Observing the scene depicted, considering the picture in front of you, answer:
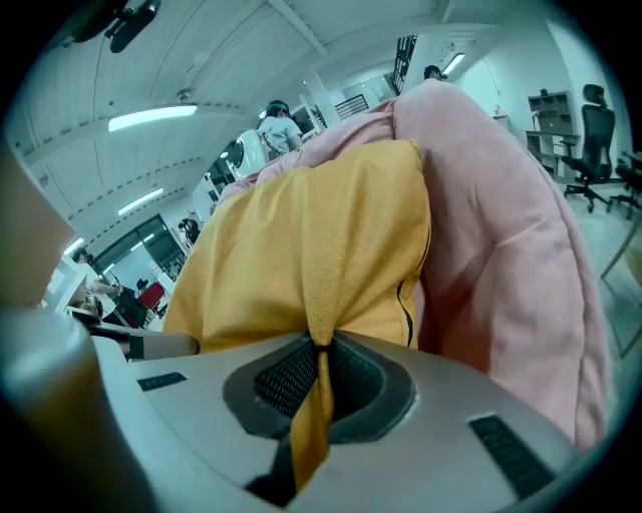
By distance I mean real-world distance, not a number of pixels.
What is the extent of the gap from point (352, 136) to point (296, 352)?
32.6cm

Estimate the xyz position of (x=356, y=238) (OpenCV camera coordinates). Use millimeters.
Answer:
(26, -13, 111)

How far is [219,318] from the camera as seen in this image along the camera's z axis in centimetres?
12.4

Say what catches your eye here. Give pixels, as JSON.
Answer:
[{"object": "pillow", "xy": [310, 251]}]

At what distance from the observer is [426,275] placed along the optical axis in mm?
200

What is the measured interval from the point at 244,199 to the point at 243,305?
0.12 metres

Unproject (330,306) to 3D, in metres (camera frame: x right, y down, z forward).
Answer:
(0.006, 0.033, 0.099)

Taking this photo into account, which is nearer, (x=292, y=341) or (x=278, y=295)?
(x=292, y=341)

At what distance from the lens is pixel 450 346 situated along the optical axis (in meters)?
0.15

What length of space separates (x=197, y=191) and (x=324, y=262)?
6039 millimetres

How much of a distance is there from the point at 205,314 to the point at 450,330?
294 millimetres

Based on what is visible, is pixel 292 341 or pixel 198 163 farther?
pixel 198 163

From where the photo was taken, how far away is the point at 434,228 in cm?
17.0

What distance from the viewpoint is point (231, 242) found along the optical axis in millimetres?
146

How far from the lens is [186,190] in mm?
3711

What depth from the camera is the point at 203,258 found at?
0.15 metres

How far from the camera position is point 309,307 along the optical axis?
10.2 centimetres

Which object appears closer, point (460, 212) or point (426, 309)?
point (460, 212)
